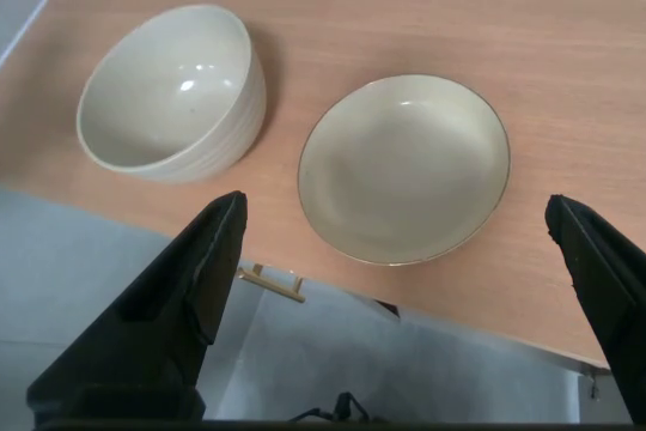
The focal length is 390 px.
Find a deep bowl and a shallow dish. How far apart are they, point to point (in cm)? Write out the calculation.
Deep bowl: at (170, 91), depth ≈ 33.2 cm
Shallow dish: at (406, 168), depth ≈ 26.1 cm
Offset across the image ≈ 20.8 cm
Depth offset = 33.2 - 26.1 = 7.1 cm
Total distance = sqrt(offset across the image^2 + depth offset^2) = sqrt(20.8^2 + 7.1^2) = 22.0 cm
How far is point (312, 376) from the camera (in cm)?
99.5
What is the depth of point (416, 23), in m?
0.30
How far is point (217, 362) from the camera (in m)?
1.00
